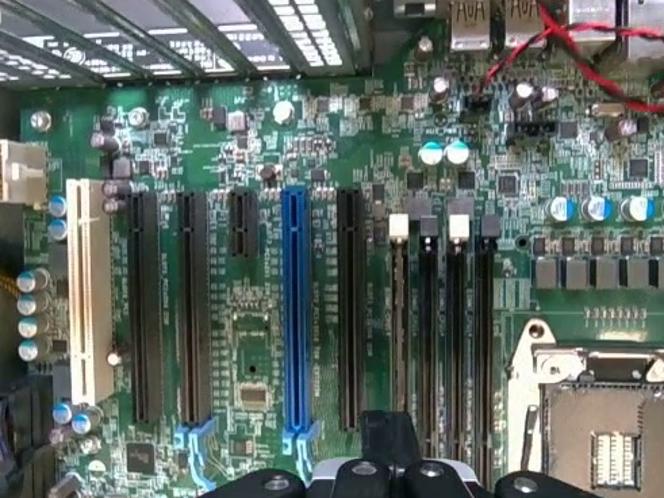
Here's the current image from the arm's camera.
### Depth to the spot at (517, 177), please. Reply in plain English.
The camera sees the spot at (517, 177) at a depth of 193 mm.

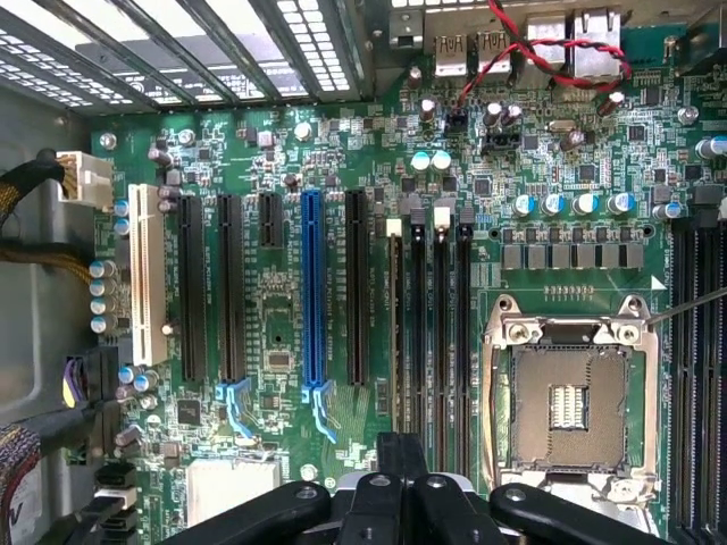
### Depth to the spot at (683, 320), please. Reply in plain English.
The camera sees the spot at (683, 320) at a depth of 191 mm.

